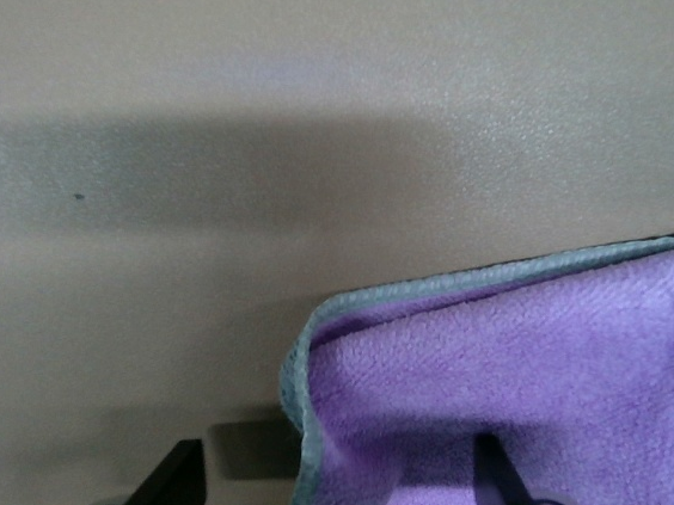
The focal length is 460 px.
**Question:** What lateral correction lines the TCP up with the towel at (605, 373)? Answer in centimetres.
**Answer:** right: 8

